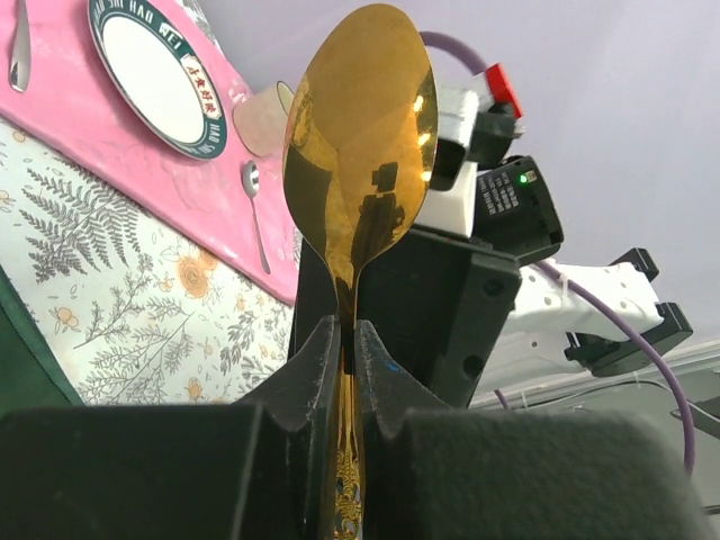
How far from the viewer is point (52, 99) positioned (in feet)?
1.180

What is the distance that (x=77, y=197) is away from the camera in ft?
1.168

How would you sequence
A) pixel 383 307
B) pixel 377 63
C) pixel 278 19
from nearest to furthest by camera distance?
pixel 377 63 → pixel 383 307 → pixel 278 19

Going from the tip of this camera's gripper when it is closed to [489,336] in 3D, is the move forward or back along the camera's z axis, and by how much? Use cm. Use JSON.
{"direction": "forward", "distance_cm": 3.0}

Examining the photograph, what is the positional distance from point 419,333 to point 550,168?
0.666m

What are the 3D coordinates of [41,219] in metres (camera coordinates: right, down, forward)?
(-0.227, -0.040, 0.319)

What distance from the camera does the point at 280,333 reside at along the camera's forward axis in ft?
1.912

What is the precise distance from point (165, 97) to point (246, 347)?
30.1cm

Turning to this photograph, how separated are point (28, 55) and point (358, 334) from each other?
39.9 centimetres

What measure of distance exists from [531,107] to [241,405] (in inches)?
31.40

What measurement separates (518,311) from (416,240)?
0.189m

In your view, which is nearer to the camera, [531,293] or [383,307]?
[383,307]

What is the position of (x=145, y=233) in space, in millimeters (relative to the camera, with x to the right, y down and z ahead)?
(-194, -38, 415)

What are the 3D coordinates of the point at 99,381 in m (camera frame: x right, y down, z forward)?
(-0.183, 0.078, 0.317)

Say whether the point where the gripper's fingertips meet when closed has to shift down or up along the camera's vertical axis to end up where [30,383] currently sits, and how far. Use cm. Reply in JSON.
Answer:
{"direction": "down", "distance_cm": 5.0}

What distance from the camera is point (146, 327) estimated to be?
375 millimetres

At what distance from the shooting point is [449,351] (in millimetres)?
181

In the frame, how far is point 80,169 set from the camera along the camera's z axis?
36.8 cm

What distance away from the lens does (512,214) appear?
0.246 meters

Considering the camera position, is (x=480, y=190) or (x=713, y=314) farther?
(x=713, y=314)

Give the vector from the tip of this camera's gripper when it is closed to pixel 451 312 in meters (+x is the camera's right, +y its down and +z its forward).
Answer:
(0.043, -0.002, 0.033)

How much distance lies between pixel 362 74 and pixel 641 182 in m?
0.801

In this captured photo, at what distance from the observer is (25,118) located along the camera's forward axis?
13.01 inches

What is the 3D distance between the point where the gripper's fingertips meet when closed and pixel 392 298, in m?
0.052

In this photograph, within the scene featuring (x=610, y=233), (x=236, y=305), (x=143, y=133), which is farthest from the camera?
(x=610, y=233)

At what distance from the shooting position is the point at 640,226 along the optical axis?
775mm

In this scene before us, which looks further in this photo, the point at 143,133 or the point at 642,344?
the point at 143,133
